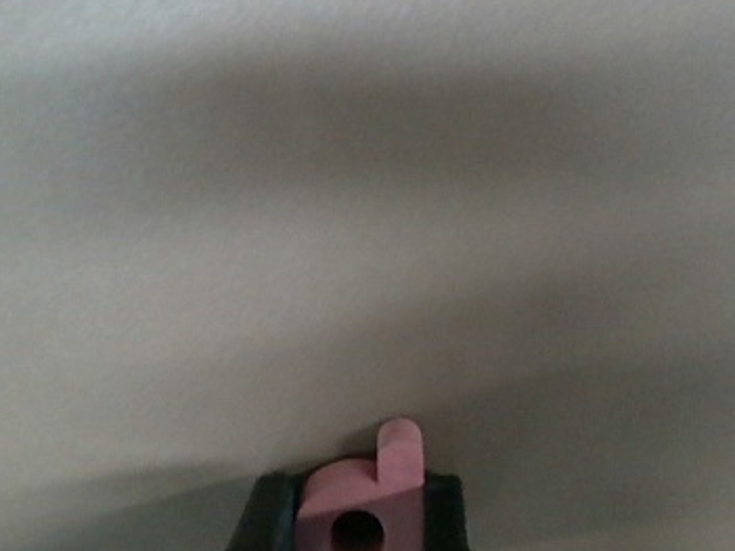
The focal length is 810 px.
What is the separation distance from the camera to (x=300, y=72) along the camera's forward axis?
13.9cm

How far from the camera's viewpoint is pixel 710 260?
0.151 meters

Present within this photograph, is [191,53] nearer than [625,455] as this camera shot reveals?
Yes

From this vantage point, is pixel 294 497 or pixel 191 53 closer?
pixel 191 53

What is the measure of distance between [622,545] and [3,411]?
125 millimetres

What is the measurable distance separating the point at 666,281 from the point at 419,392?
52 mm

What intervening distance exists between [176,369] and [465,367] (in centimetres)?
5.4

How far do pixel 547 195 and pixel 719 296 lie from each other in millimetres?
40

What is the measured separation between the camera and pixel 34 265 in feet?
0.485

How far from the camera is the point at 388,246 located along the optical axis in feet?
0.487

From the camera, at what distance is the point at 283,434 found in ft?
0.521

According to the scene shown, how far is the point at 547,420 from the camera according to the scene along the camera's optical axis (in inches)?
6.28

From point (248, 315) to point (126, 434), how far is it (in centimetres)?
3.3

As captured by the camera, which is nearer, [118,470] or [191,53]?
[191,53]

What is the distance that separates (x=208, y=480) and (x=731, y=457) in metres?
0.104

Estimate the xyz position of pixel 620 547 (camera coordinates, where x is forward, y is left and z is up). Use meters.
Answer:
(0.168, -0.052, -0.056)

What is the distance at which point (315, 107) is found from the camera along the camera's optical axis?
0.141m

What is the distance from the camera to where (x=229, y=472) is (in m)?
0.161

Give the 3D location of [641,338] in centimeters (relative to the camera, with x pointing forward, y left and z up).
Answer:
(15.5, -5.3, -1.2)

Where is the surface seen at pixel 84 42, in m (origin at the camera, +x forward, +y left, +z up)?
(0.137, 0.048, 0.039)

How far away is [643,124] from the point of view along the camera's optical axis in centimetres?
14.3
